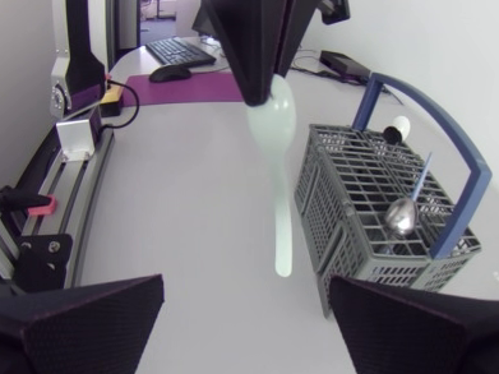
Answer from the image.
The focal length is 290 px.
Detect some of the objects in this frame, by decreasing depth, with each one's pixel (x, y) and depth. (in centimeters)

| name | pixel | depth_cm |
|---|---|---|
| black keyboard | [167, 51] | 96.4 |
| purple desk mat | [204, 87] | 73.3 |
| black computer mouse | [166, 73] | 73.2 |
| gray cutlery basket | [349, 178] | 28.6 |
| metal spoon | [401, 217] | 22.0 |

